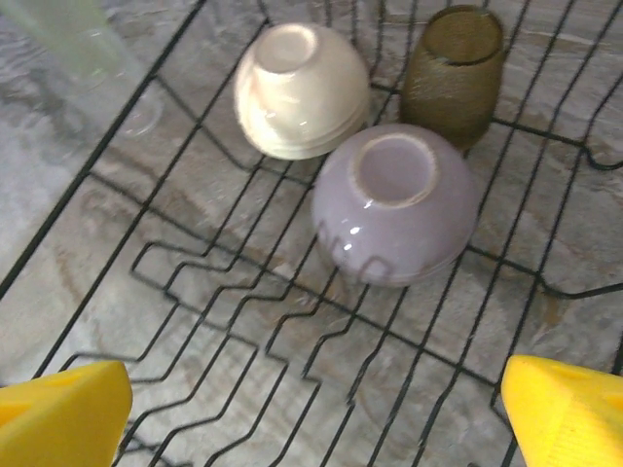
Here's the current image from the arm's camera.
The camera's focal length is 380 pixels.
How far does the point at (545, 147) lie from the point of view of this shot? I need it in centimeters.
approximately 30.7 cm
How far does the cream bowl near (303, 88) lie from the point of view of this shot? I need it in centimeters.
approximately 26.9 cm
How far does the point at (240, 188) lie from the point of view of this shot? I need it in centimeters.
approximately 34.7 cm
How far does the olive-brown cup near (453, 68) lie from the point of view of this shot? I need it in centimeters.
approximately 22.9 cm
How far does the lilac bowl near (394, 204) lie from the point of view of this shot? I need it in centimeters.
approximately 21.6 cm
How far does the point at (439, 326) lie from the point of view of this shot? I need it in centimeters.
approximately 27.8 cm
